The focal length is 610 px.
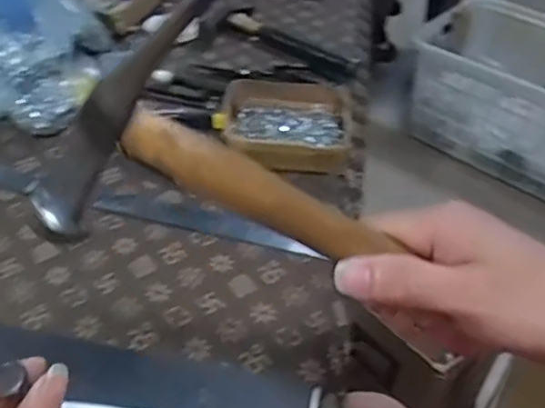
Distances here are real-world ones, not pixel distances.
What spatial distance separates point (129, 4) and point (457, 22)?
4.527 ft

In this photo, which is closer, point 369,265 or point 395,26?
point 369,265

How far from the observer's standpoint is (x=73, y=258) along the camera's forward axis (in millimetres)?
554

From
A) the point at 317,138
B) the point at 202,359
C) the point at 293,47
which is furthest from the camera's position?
the point at 293,47

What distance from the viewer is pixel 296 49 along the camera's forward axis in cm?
83.1

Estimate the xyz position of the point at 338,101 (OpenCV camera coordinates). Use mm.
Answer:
(76, -119, 714)

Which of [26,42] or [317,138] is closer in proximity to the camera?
[317,138]

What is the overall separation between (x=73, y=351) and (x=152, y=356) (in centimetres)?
6.1

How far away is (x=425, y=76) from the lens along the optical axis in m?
1.76

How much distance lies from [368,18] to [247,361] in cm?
68.4

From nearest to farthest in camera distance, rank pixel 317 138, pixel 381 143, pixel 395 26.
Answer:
1. pixel 317 138
2. pixel 381 143
3. pixel 395 26

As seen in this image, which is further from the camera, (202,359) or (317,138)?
(317,138)

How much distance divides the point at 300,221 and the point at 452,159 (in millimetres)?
1675

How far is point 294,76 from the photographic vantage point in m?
0.80

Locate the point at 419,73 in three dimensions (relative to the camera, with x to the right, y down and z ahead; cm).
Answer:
(42.0, -37.3, 175.6)

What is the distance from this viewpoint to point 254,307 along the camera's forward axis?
0.52 meters

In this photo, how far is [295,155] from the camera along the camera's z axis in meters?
0.63

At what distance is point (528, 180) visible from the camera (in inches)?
68.70

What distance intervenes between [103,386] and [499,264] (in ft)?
0.99

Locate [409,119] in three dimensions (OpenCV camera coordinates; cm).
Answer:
(42.0, -25.9, 188.3)

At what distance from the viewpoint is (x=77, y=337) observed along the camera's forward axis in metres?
0.48

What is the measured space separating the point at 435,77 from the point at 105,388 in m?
1.50

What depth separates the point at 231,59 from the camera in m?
0.83
